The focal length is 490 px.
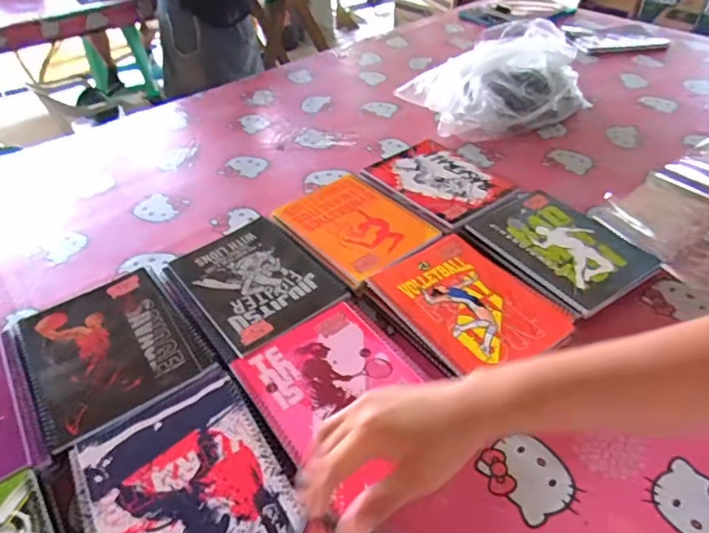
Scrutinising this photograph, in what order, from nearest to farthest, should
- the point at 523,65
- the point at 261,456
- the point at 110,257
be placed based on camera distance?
1. the point at 261,456
2. the point at 110,257
3. the point at 523,65

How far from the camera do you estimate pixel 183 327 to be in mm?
558

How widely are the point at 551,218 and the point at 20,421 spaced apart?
665 mm

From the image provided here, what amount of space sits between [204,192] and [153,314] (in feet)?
1.005

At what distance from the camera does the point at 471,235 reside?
2.181 ft

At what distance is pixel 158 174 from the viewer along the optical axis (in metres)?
0.858

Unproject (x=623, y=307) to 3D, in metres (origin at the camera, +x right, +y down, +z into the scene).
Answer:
(0.329, 0.050, 0.600)

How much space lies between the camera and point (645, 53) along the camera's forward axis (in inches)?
46.72

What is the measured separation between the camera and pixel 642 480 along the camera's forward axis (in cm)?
44.9

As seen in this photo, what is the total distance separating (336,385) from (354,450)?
0.200 m

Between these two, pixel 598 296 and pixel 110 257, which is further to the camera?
pixel 110 257

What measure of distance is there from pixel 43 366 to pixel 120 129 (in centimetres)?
62.7

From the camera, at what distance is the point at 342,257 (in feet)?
2.093

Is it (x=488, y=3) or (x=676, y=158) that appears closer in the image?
(x=676, y=158)

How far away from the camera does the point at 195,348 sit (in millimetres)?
535

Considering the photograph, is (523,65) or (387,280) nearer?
(387,280)

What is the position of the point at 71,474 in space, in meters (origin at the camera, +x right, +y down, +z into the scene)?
(-0.251, 0.184, 0.433)

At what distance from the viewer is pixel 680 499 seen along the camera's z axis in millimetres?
435

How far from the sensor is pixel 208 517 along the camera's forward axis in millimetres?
403

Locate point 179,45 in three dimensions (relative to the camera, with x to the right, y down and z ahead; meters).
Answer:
(-0.584, -0.738, 1.665)

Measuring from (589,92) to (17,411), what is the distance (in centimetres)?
109.0

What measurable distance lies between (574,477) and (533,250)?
28.6cm

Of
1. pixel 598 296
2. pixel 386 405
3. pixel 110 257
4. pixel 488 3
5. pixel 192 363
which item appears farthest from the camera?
pixel 488 3
